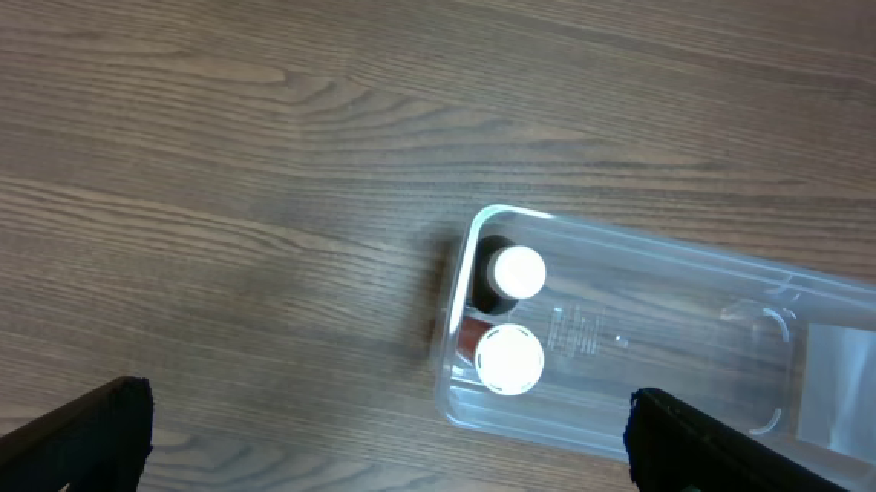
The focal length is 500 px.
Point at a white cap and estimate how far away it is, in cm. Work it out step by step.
Pixel: (510, 357)
Endpoints: (509, 324), (509, 394)
Apparent size = 394 - 324 = 70 px
True size: about 3.4 cm
Depth = focal length * true size / apparent size = 500 * 3.4 / 70 = 24.3 cm
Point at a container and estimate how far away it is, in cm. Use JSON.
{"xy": [728, 328], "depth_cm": 40.3}
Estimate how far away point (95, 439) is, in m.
0.078
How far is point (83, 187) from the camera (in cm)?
37.1
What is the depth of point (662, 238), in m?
0.390
